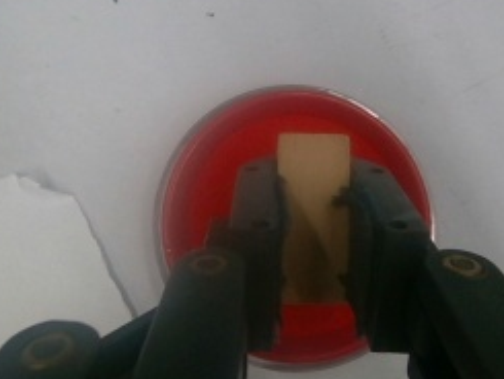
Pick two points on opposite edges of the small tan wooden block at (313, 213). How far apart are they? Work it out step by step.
Real size ≈ 3.5 cm
Edge pixels: (313, 134), (313, 301)
Size in the image = 301 - 134 = 167 px
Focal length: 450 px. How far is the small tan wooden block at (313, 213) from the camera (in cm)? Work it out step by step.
Depth = focal length × real size / size in the image = 450 × 3.5 / 167 = 9.4 cm
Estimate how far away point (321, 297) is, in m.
0.09
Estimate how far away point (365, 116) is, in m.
0.13
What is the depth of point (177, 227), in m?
0.12
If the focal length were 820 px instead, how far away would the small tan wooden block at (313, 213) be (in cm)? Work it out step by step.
Depth = focal length × real size / size in the image = 820 × 3.5 / 167 = 17.2 cm
